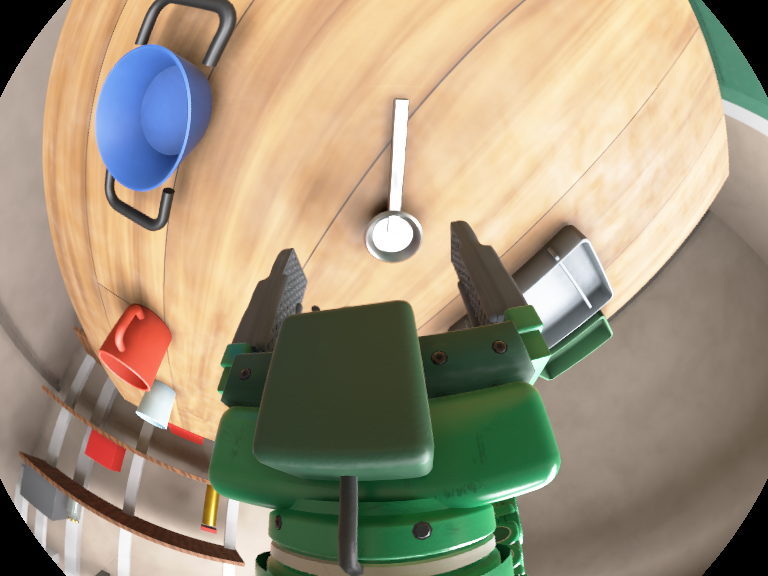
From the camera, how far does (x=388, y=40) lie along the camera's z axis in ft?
0.35

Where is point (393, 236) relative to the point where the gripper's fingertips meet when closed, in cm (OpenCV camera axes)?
(1.4, -1.8, 3.8)

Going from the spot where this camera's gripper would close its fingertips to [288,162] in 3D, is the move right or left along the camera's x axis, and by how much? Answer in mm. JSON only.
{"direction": "left", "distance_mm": 61}

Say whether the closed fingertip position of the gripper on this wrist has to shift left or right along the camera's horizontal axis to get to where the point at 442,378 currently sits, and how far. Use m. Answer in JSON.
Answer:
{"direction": "right", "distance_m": 0.022}

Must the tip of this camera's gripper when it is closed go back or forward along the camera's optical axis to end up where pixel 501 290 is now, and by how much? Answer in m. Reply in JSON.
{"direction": "back", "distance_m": 0.061}

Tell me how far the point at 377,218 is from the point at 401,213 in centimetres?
1.7

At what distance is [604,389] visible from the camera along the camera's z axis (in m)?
1.48

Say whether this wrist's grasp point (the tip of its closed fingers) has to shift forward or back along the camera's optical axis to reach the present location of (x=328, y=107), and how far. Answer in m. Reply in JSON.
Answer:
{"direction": "back", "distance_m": 0.021}

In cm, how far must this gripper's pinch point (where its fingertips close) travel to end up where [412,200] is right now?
5.8

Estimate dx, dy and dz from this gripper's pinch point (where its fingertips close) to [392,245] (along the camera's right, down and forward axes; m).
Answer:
(0.013, -0.011, 0.042)

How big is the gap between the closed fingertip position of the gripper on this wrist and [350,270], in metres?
0.07

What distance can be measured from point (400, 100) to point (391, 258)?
0.381ft

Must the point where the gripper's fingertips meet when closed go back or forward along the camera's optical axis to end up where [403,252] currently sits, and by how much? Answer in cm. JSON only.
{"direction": "forward", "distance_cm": 4.3}

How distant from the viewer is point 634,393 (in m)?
1.23

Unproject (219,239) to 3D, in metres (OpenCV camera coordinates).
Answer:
(-0.145, -0.043, 0.193)

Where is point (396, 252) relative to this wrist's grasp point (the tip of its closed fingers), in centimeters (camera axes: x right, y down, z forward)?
(1.6, -0.6, 4.5)

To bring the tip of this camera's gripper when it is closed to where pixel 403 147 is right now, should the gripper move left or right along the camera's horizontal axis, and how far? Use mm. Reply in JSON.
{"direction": "right", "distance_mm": 19}

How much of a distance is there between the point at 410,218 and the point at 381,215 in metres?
0.02

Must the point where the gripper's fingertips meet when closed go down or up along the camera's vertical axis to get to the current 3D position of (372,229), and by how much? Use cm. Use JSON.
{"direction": "up", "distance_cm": 2.1}

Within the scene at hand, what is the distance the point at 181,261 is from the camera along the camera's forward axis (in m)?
0.20
